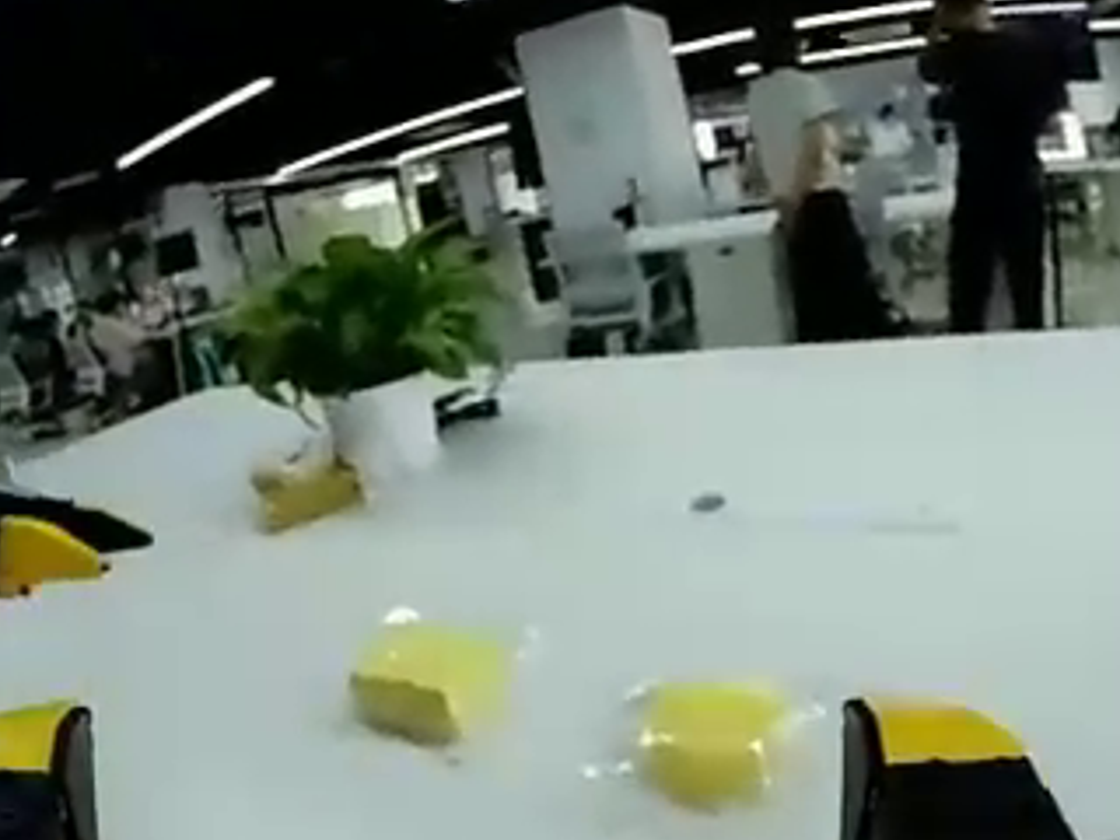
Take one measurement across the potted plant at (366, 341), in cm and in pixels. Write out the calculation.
Physical span ≈ 30.4 cm
Endpoints: (309, 414), (451, 236)
Span in pixels = √((451 − 309)² + (414 − 236)²) = 228 px
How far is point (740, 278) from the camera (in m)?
3.26
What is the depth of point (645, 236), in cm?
356.8
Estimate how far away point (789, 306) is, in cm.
316.3
